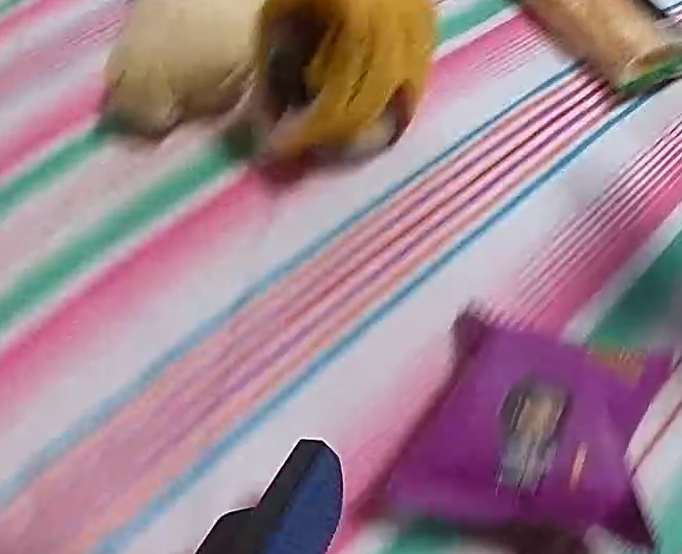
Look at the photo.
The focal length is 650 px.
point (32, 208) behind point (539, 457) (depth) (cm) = 8.3
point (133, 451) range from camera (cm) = 16.0
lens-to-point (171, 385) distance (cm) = 17.1
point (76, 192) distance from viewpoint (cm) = 21.1
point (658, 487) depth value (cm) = 14.4
